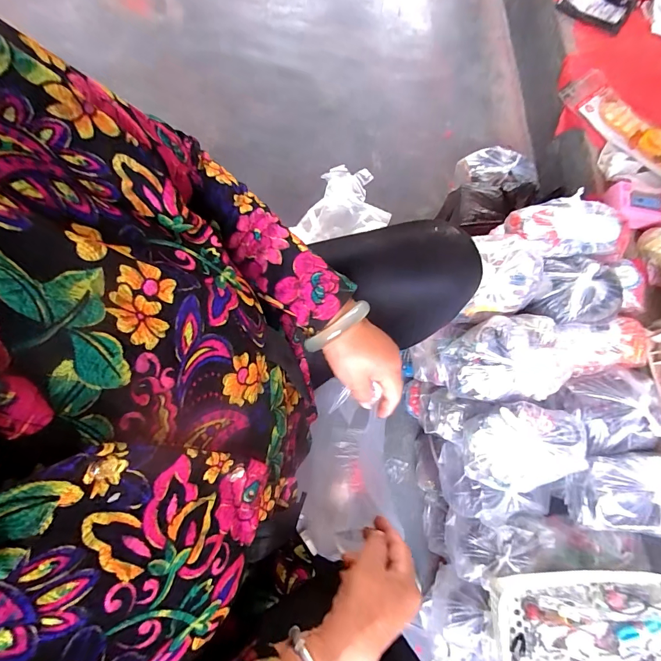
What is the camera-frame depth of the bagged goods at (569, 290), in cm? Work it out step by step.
Opposite edges: (527, 306), (622, 305)
Real size across the line of sight ~ 15.7 cm
Apparent size = sqrt((622 - 527)**2 + (306 - 305)**2) = 95 px
Focal length ~ 380 px
Distance from the camera = focal length * real size / apparent size = 380 * 15.7 / 95 = 62.8 cm
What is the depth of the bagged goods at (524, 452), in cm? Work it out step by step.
Opposite edges: (461, 447), (586, 447)
Real size across the line of sight ~ 19.4 cm
Apparent size = 586 - 461 = 125 px
Distance from the camera = focal length * real size / apparent size = 380 * 19.4 / 125 = 59.0 cm
